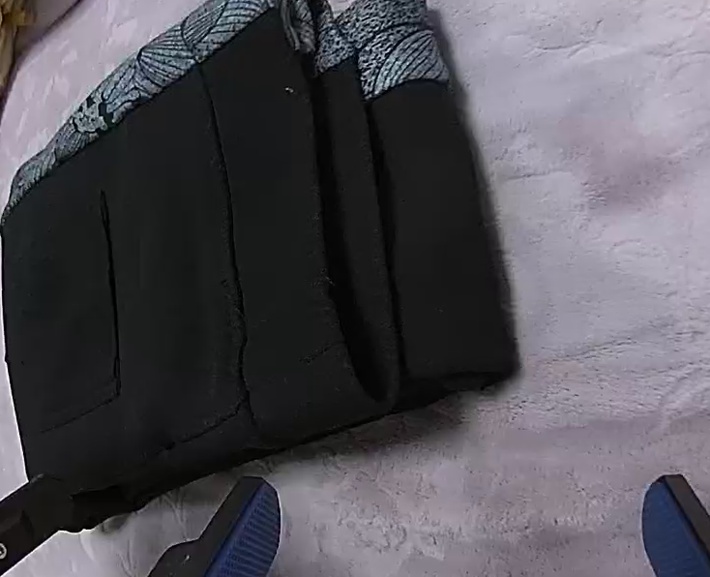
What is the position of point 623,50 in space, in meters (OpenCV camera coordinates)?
(0.093, -0.088, 0.188)

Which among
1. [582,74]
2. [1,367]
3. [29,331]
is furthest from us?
[1,367]

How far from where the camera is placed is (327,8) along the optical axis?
0.792ft

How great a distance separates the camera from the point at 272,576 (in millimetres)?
254

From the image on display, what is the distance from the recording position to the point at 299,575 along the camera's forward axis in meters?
0.245

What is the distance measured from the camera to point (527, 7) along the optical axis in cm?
21.3

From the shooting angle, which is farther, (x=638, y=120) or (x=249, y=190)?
(x=249, y=190)

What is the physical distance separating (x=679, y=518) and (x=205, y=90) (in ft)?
0.751

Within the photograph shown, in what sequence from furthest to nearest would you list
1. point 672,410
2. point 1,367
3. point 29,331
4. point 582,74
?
point 1,367
point 29,331
point 582,74
point 672,410

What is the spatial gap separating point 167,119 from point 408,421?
165mm

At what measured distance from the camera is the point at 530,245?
0.199m

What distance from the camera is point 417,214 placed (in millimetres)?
199

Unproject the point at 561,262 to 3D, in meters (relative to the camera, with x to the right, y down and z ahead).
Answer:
(0.068, -0.009, 0.191)

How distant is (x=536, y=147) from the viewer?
0.204 metres

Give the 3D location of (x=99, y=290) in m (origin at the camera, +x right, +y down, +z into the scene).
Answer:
(-0.121, 0.000, 0.264)

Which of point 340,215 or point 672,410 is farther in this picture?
point 340,215

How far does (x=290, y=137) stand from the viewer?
8.35 inches

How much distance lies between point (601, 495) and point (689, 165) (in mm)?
113

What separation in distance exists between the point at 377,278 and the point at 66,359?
0.183 meters

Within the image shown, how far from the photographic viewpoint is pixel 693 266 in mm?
163

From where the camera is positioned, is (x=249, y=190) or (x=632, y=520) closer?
(x=632, y=520)

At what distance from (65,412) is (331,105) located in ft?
0.659

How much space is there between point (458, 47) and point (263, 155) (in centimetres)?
9.1
